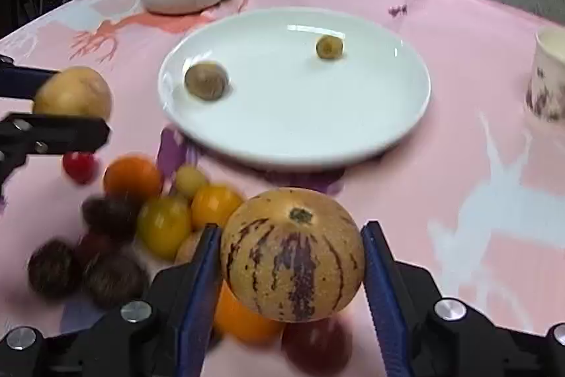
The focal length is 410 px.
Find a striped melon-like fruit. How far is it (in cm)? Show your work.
Pixel: (291, 246)
Edge pixels: (221, 255), (364, 255)
Size in pixels = 364 - 221 = 143 px
Physical size ≈ 3.8 cm
Depth = focal length * physical size / size in pixels = 410 * 3.8 / 143 = 10.9 cm
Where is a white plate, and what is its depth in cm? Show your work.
Pixel: (291, 108)
Edge pixels: (159, 93), (430, 84)
Size in pixels = sqrt((430 - 159)^2 + (93 - 84)^2) = 271 px
Physical size ≈ 25.0 cm
Depth = focal length * physical size / size in pixels = 410 * 25.0 / 271 = 37.8 cm
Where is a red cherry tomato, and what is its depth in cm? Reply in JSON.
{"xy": [81, 165], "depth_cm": 29.9}
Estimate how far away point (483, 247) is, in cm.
26.3
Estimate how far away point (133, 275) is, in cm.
22.6
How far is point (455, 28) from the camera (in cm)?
49.4
